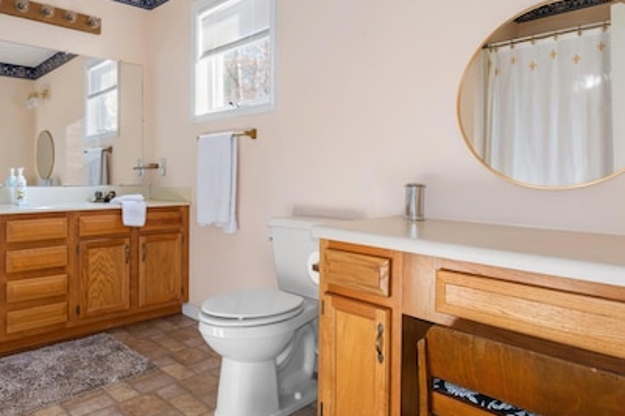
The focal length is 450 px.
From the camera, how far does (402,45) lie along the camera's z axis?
2.06m

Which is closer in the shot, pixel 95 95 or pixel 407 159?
pixel 407 159

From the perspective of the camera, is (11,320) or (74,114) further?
(74,114)

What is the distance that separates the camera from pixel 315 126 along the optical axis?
241cm

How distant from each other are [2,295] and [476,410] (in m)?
2.40

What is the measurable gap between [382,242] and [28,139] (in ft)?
8.47

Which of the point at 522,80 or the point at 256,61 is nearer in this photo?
the point at 522,80

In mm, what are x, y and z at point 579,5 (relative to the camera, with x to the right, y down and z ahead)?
(879, -686, 1655)

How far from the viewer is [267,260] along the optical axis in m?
2.71

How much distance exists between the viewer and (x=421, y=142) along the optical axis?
6.64ft

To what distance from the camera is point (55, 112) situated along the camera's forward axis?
2937 mm

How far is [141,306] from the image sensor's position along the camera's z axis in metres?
3.00

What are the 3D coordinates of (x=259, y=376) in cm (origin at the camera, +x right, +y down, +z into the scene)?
(-24, 71, 196)

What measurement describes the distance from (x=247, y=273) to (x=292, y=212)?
56cm

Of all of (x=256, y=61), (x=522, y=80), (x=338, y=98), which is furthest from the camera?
(x=256, y=61)

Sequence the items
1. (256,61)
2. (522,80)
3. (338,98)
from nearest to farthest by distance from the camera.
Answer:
(522,80)
(338,98)
(256,61)

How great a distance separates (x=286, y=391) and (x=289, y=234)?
73 cm

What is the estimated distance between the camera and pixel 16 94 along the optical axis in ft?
9.11

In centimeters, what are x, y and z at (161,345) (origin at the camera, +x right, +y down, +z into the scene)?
(-93, 83, 270)

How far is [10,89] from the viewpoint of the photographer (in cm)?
275

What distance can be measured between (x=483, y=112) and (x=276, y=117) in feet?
3.73

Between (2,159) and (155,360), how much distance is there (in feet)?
5.43

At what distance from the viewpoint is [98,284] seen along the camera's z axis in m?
2.76
